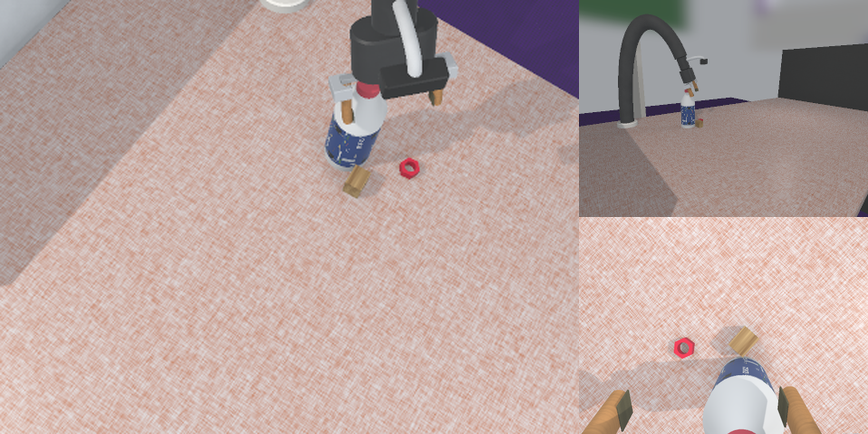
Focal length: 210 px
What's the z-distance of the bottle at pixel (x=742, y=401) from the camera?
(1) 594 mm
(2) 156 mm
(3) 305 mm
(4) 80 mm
2
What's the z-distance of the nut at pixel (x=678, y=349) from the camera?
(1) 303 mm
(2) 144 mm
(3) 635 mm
1
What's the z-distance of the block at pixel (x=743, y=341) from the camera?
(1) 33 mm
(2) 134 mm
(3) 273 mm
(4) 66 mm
3
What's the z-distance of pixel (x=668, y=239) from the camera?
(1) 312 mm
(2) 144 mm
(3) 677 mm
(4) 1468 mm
1
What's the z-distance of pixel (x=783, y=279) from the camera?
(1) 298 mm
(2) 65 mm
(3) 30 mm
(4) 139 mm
1
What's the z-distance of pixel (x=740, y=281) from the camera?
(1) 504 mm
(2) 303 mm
2
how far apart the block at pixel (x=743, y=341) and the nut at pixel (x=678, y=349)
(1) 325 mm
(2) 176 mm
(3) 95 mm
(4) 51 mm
3
